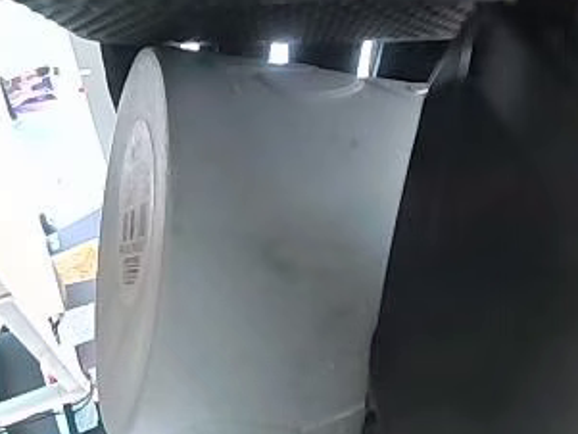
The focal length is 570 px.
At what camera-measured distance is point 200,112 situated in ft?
0.252

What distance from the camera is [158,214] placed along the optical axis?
7.4cm

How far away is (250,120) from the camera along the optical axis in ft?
0.259

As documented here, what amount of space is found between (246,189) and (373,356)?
0.027 meters

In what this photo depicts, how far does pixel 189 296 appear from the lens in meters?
0.073

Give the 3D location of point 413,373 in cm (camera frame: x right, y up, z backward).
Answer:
(1.3, -1.6, -5.9)

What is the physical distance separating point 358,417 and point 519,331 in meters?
0.034

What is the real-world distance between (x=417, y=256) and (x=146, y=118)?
45mm

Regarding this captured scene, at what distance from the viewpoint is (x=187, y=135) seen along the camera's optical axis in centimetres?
7.5

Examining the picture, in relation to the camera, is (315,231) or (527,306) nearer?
(527,306)

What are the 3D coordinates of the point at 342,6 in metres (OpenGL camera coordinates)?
(0.006, 0.023, -0.062)

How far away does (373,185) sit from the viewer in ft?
0.264

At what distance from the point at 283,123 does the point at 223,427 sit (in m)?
0.043

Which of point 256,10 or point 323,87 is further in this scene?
point 323,87

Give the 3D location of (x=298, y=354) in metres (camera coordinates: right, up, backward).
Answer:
(0.001, -0.018, -0.077)

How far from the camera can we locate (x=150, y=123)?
80 mm

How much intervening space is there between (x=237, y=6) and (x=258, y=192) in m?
0.024

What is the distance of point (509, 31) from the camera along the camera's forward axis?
0.161 feet

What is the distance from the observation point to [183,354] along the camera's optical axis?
2.93 inches

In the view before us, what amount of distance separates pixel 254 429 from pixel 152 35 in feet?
0.186
